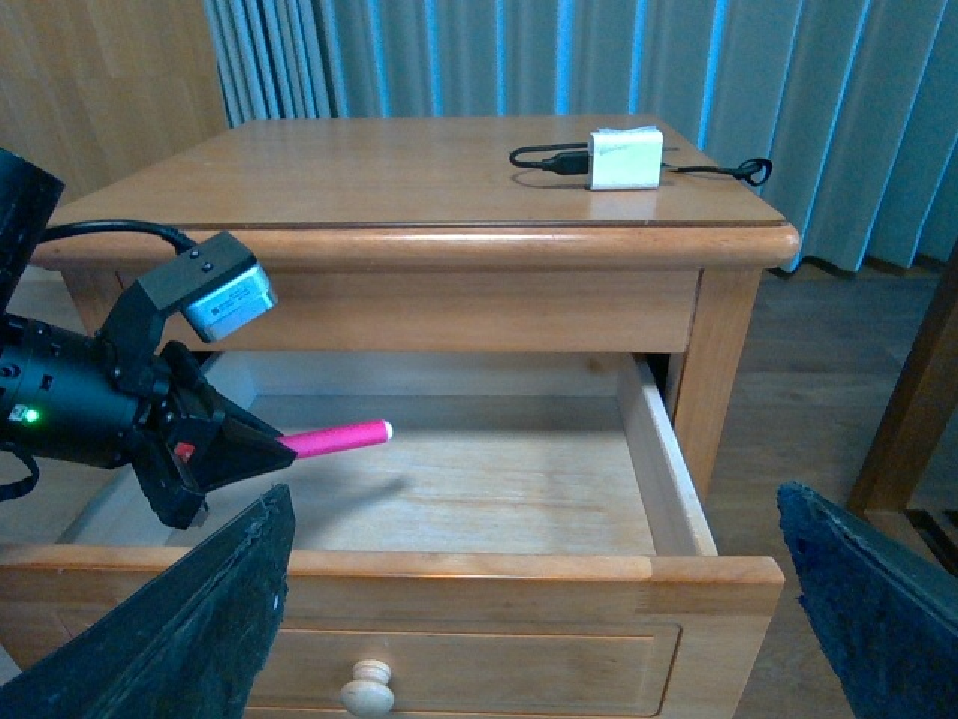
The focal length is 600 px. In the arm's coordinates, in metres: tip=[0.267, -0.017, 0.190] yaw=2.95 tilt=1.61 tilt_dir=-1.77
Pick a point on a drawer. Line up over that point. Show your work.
Drawer: pixel (449, 566)
Spot straight below the gripper: below the image
Offset right in the image: about -0.025 m
Offset up in the image: about 0.107 m
Image right, in the arm's axes = (cos(yaw), sin(yaw)) = (cos(2.95), sin(2.95)) = (-0.982, 0.190)
Image up, in the arm's axes = (-sin(yaw), cos(yaw)) = (-0.190, -0.982)
Move = offset right * image right + offset up * image up = -0.025 * (-0.982, 0.190) + 0.107 * (-0.190, -0.982) = (0.004, -0.110) m
Target = tip + move = (0.267, -0.017) + (0.004, -0.110) = (0.271, -0.127) m
Distance to move = sqrt(0.004^2 + (-0.110)^2) = 0.110 m
Lined up to begin with (within 0.02 m)? 0.110 >= 0.02, so no
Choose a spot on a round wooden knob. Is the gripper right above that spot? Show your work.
Round wooden knob: pixel (367, 697)
Spot straight below the gripper: below the image
Offset right in the image: about -0.067 m
Offset up in the image: about 0.092 m
Image right, in the arm's axes = (cos(yaw), sin(yaw)) = (cos(2.95), sin(2.95)) = (-0.982, 0.190)
Image up, in the arm's axes = (-sin(yaw), cos(yaw)) = (-0.190, -0.982)
Move = offset right * image right + offset up * image up = -0.067 * (-0.982, 0.190) + 0.092 * (-0.190, -0.982) = (0.048, -0.103) m
Target = tip + move = (0.267, -0.017) + (0.048, -0.103) = (0.315, -0.120) m
Distance to move = sqrt(0.048^2 + (-0.103)^2) = 0.114 m
Lined up (within 0.02 m)? 0.114 >= 0.02, so no
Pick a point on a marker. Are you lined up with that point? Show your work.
Marker: pixel (337, 438)
Spot straight below the gripper: below the image
Offset right in the image: about -0.099 m
Offset up in the image: about 0.223 m
Image right, in the arm's axes = (cos(yaw), sin(yaw)) = (cos(2.95), sin(2.95)) = (-0.982, 0.190)
Image up, in the arm's axes = (-sin(yaw), cos(yaw)) = (-0.190, -0.982)
Move = offset right * image right + offset up * image up = -0.099 * (-0.982, 0.190) + 0.223 * (-0.190, -0.982) = (0.055, -0.238) m
Target = tip + move = (0.267, -0.017) + (0.055, -0.238) = (0.322, -0.255) m
Distance to move = sqrt(0.055^2 + (-0.238)^2) = 0.244 m
Lined up (within 0.02 m)? 0.244 >= 0.02, so no
